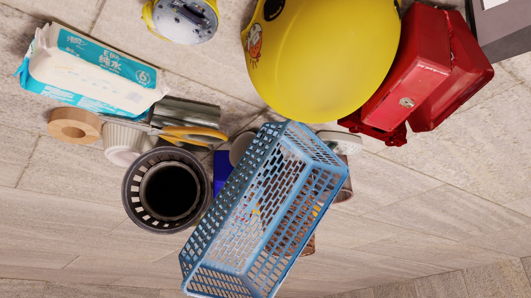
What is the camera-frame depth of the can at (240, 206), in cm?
89.0
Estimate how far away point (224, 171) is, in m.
0.865
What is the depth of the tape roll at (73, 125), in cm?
74.2
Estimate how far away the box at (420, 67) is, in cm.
56.1
